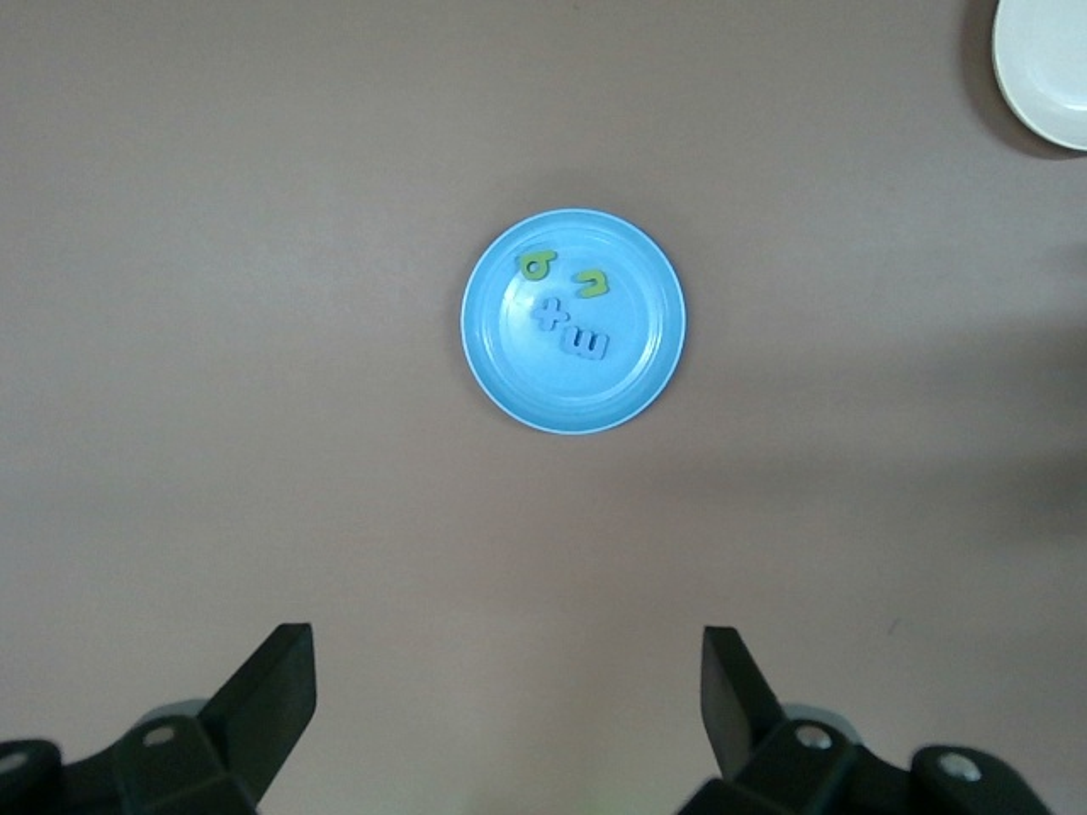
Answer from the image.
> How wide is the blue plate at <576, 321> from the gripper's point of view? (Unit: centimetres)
20.3
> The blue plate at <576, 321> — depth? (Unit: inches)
23.7
